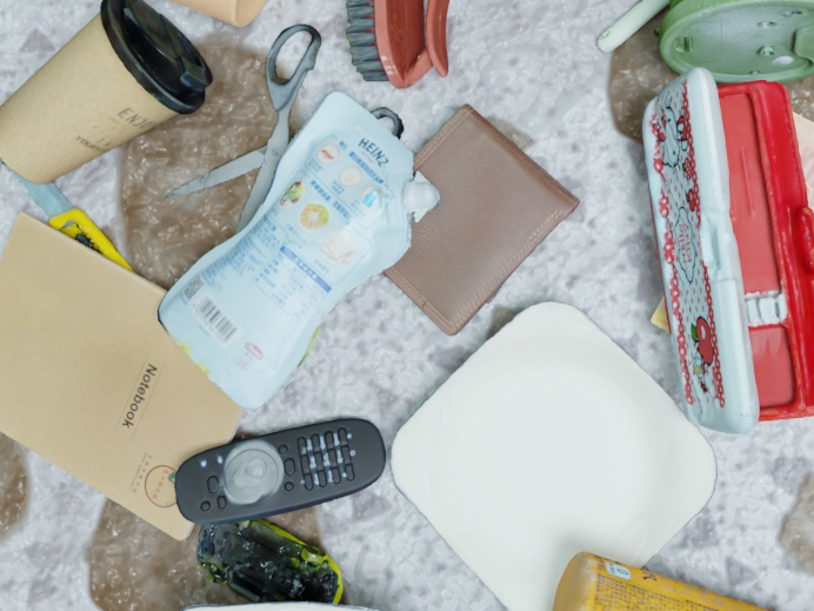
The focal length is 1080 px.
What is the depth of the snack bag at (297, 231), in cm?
68.6
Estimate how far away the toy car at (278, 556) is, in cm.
70.0
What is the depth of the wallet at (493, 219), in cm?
70.1
